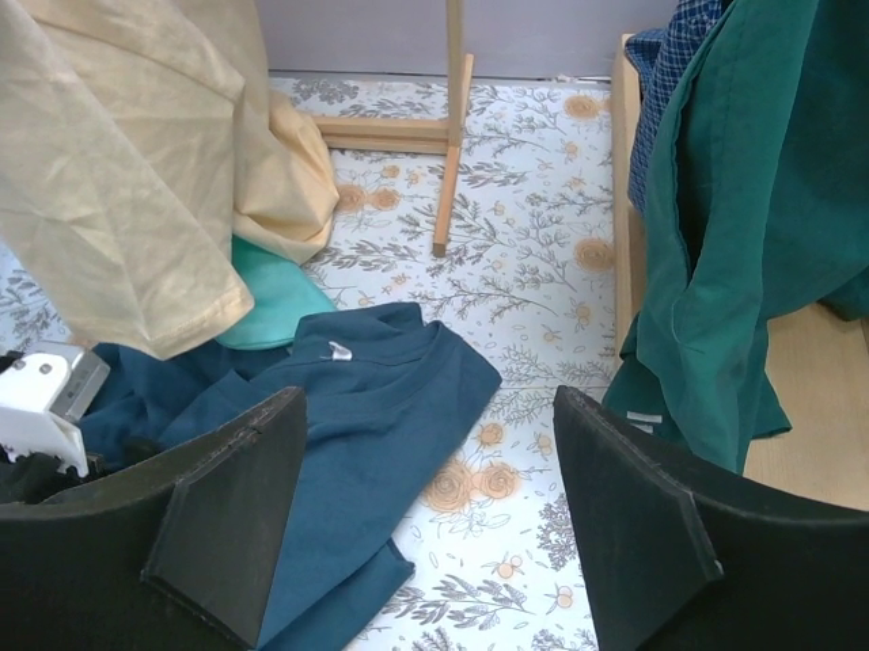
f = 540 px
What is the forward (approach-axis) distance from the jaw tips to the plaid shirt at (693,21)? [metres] ~0.172 m
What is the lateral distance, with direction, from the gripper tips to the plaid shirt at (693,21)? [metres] right by 0.114 m
